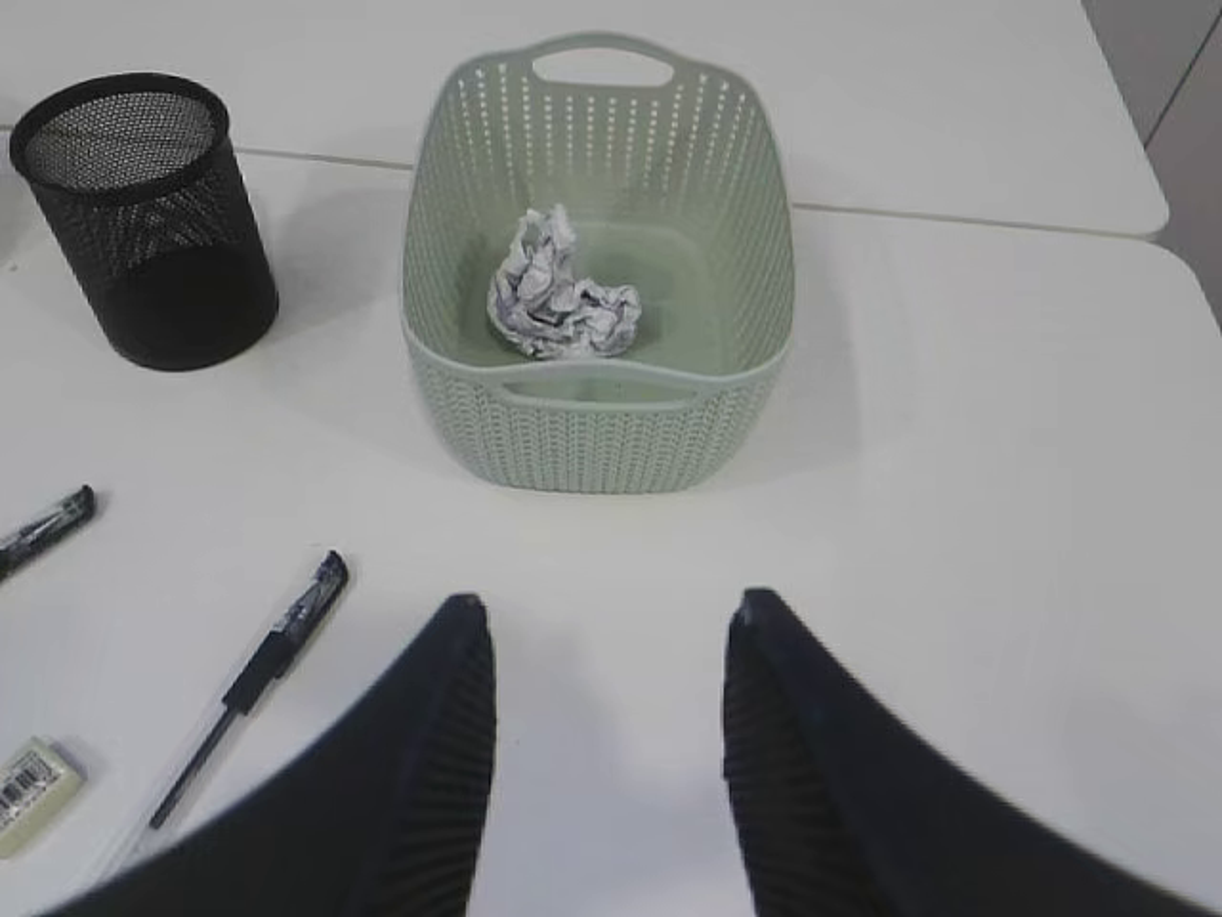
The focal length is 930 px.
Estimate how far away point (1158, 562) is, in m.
0.393
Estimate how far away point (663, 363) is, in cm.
45.1
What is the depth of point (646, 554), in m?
0.388
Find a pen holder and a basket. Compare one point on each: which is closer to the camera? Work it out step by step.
Pen holder: at (125, 157), depth ≈ 43.2 cm
Basket: at (669, 180), depth ≈ 49.6 cm
Comparison: 43.2 < 49.6
Closer to the camera: pen holder
